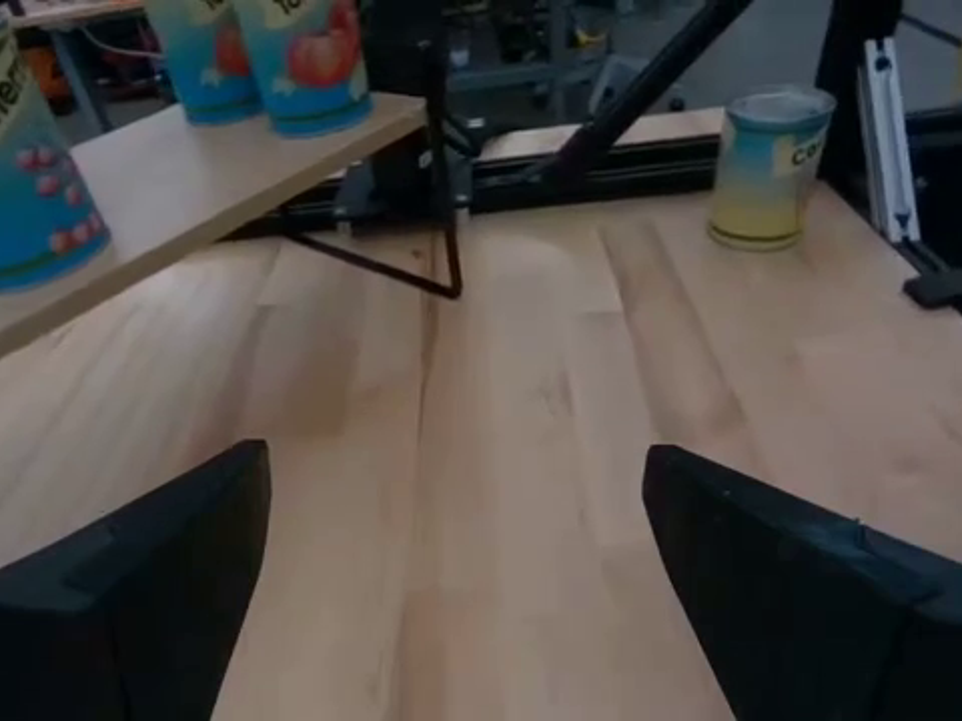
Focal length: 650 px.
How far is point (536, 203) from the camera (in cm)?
58.0
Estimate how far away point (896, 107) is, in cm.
47.4
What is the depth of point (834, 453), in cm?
33.1
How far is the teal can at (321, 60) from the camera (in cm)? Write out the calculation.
Physical span: about 6.3 cm
Endpoints: (252, 71), (361, 55)
Apparent span = sqrt((361 - 252)^2 + (71 - 55)^2) = 110 px
Depth = focal length * physical span / apparent span = 650 * 6.3 / 110 = 37.2 cm
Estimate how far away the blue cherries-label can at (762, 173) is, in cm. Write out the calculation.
Physical span: about 11.2 cm
Endpoints: (743, 247), (786, 86)
Apparent span = sqrt((786 - 743)^2 + (247 - 86)^2) = 167 px
Depth = focal length * physical span / apparent span = 650 * 11.2 / 167 = 43.6 cm
